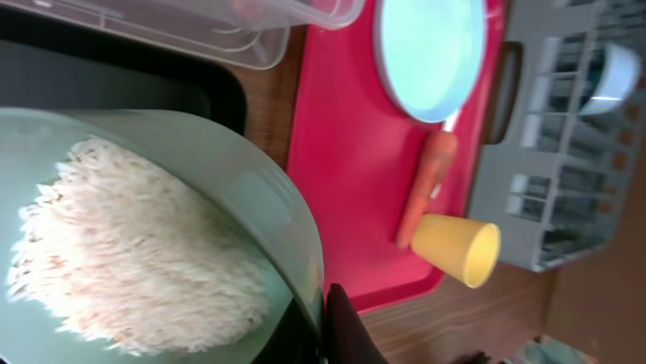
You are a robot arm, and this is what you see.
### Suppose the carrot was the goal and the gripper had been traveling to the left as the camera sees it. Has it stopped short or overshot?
overshot

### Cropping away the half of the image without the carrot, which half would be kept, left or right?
right

